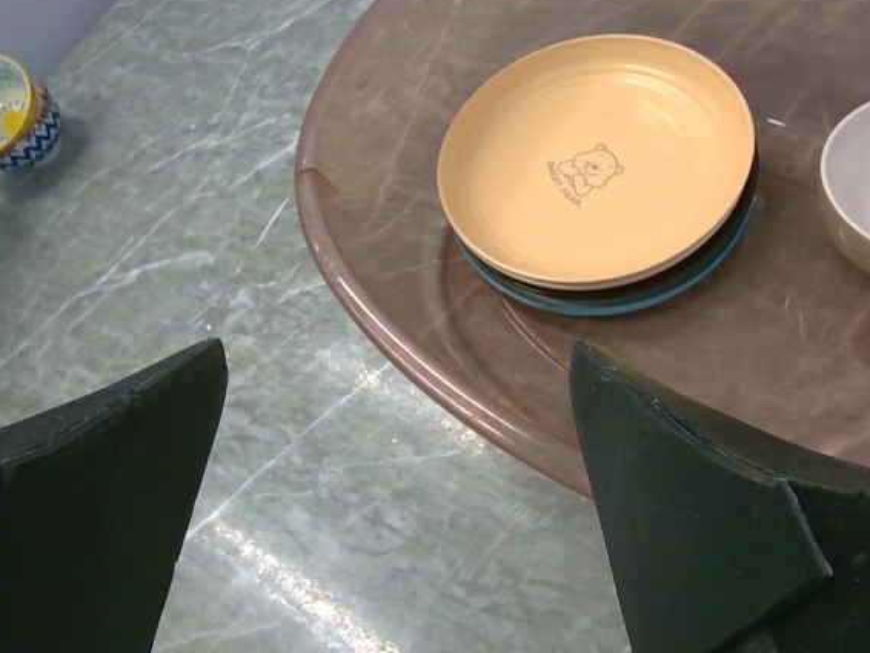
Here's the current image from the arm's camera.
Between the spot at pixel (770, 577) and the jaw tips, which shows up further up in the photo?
the jaw tips

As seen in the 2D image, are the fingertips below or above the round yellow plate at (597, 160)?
below

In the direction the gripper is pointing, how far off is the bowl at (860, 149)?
approx. 19.1 centimeters

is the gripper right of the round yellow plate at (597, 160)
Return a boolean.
false

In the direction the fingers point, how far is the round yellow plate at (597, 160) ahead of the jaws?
approx. 24.7 centimeters

